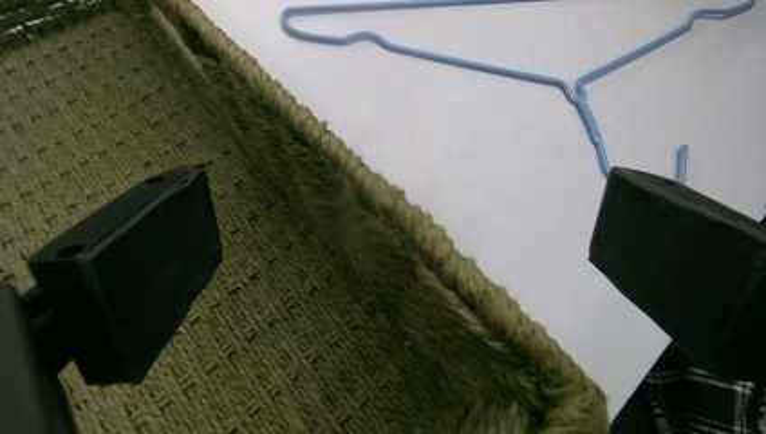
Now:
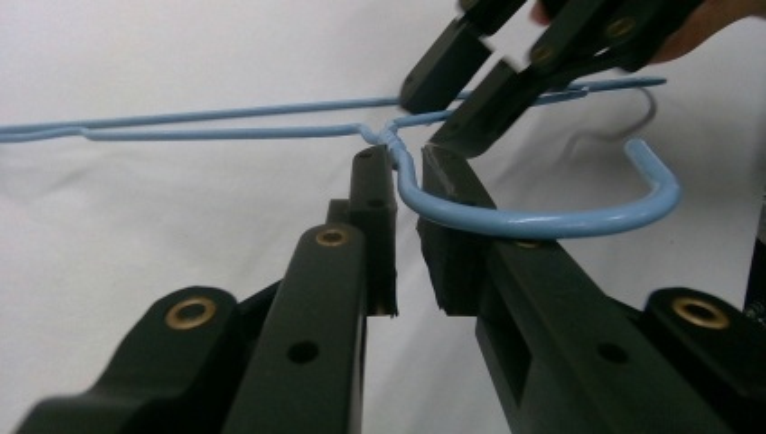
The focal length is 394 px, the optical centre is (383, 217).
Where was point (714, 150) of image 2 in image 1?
out of view
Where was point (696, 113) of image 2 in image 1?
out of view
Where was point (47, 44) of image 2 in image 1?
out of view
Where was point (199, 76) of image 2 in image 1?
out of view
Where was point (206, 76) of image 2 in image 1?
out of view
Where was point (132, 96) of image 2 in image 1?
out of view
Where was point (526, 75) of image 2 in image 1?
moved
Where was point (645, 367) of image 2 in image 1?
on the gripper
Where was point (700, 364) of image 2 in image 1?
on the gripper
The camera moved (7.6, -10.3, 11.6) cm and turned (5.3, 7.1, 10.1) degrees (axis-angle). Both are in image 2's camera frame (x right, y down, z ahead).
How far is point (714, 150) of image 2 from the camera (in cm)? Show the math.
Match in image 1: out of view, so can't triangulate
Depth ≈ 23.2 cm
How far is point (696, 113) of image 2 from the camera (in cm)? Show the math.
Match in image 1: out of view, so can't triangulate
Depth ≈ 25.2 cm
